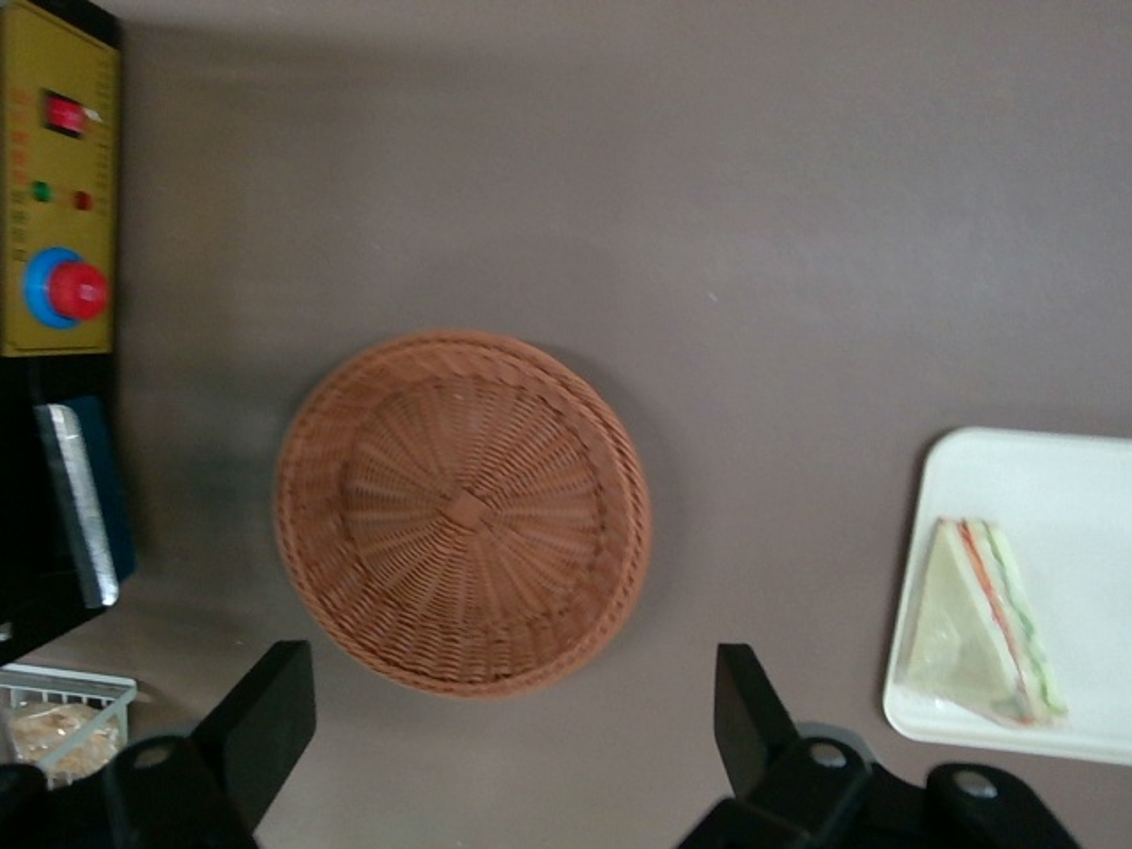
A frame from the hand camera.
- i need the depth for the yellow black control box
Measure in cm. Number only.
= 47
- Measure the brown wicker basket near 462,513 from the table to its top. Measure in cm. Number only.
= 6
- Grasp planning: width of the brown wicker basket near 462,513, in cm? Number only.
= 29
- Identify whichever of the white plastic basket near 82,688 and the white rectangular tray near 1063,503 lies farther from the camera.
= white plastic basket
